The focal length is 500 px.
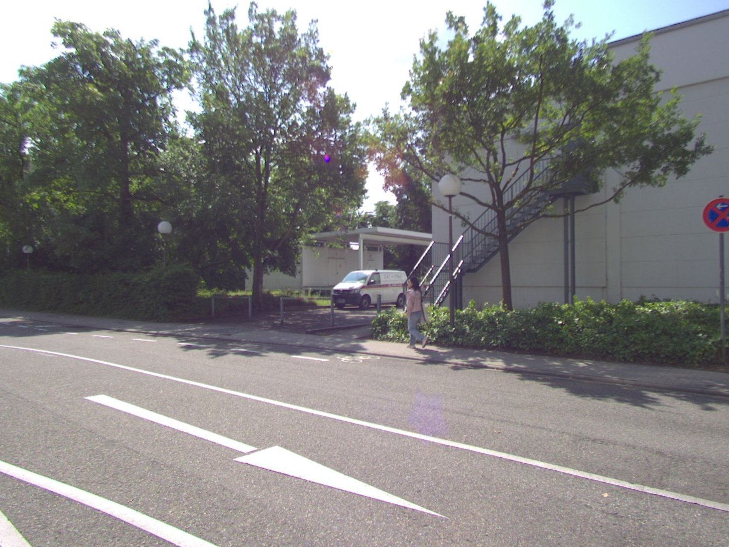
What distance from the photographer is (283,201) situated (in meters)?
25.0

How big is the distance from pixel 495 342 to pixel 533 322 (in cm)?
90

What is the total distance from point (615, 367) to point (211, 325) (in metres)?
13.5

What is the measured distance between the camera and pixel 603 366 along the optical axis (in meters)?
8.85

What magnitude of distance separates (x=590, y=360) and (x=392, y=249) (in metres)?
44.8

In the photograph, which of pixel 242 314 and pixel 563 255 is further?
pixel 242 314

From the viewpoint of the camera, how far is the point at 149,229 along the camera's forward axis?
22655 mm

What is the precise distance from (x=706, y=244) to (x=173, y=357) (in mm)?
14476

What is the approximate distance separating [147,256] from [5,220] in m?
18.4

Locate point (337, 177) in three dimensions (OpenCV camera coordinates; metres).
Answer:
(-1.14, -3.86, 20.54)

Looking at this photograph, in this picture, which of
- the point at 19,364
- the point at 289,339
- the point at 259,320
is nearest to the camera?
the point at 19,364

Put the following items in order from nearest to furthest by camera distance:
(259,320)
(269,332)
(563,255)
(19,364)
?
(19,364), (269,332), (563,255), (259,320)

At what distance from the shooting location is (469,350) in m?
10.8

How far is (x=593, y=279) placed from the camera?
16.1m

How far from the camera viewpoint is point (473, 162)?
15.3 meters

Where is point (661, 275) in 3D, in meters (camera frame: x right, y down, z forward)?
(8.82, 0.06, 15.09)

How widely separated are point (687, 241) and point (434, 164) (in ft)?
24.9

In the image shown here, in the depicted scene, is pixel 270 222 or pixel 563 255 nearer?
pixel 563 255

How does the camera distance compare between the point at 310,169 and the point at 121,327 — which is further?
the point at 310,169

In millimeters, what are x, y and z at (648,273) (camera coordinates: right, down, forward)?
(8549, 10, 15294)

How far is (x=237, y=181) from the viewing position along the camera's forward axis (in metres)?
20.3

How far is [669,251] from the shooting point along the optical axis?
1497 centimetres

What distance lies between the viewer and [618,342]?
9398mm
